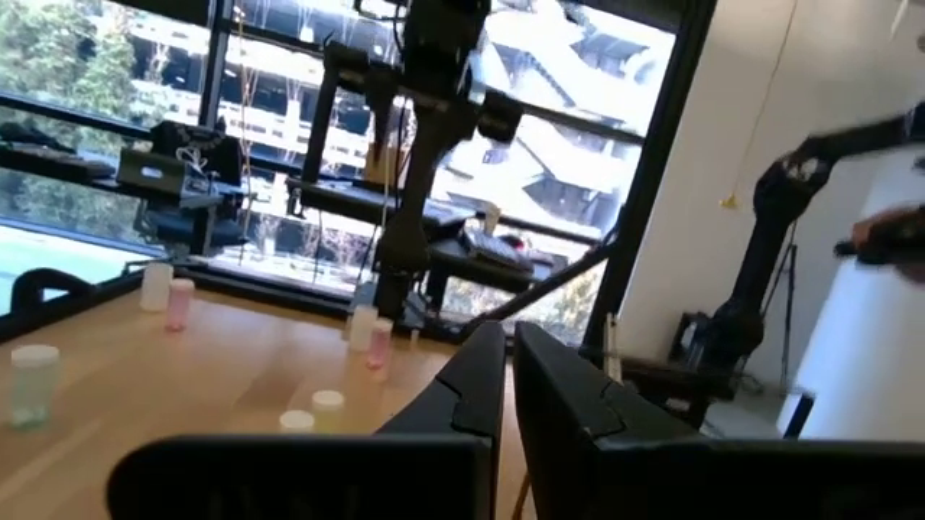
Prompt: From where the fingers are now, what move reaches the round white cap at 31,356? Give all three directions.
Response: The fingertips need to go 35.1 centimeters left, 13.5 centimeters down and 21.7 centimeters forward.

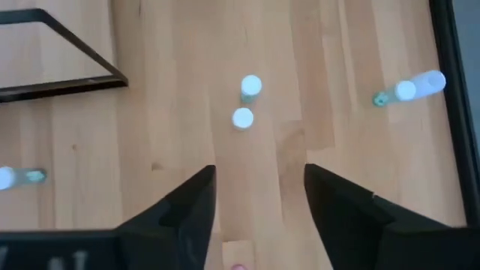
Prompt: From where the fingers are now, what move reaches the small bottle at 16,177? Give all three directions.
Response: The fingertips need to go 29.6 centimeters left, 10.5 centimeters down and 17.0 centimeters forward.

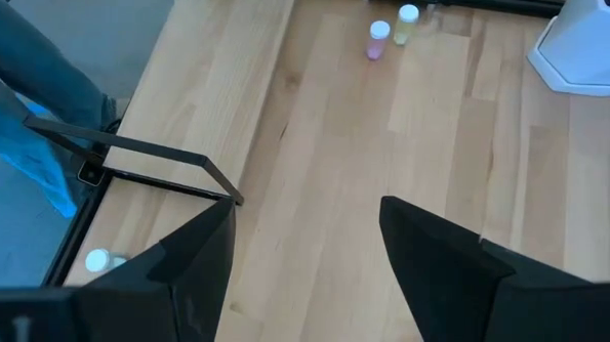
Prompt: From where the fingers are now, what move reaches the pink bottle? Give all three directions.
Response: The fingertips need to go 13.2 centimeters right, 5.9 centimeters up and 40.9 centimeters forward.

